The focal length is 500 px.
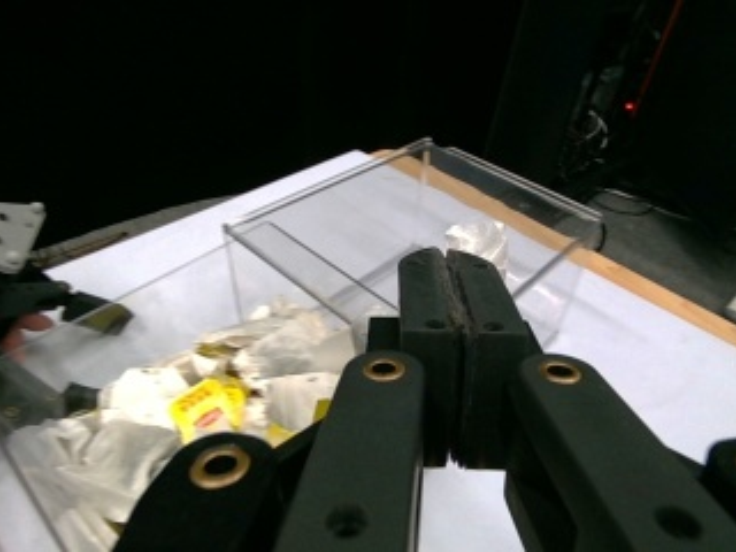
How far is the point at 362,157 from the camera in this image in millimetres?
607

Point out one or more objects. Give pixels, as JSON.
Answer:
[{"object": "box", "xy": [318, 244]}, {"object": "white tea bag", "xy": [479, 242]}]

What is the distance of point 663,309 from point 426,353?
0.411m

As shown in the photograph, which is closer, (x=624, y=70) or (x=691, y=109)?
(x=691, y=109)

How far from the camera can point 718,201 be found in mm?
1451

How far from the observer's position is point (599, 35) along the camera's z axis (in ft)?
4.248

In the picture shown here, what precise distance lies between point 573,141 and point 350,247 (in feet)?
4.894

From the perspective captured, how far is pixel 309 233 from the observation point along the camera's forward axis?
0.356 metres

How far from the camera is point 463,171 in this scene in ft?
1.252

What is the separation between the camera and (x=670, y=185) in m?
1.650

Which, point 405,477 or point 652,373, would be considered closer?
point 405,477

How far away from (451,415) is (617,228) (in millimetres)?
1851

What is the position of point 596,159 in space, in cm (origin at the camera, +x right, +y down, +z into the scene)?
(84.1, -42.7, 177.9)

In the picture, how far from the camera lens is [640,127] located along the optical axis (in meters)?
1.769

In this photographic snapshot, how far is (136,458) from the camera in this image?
241 mm

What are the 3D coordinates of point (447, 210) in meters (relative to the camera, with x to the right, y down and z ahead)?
(0.067, -0.055, 0.415)

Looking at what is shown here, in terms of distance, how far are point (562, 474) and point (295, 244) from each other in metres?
0.246
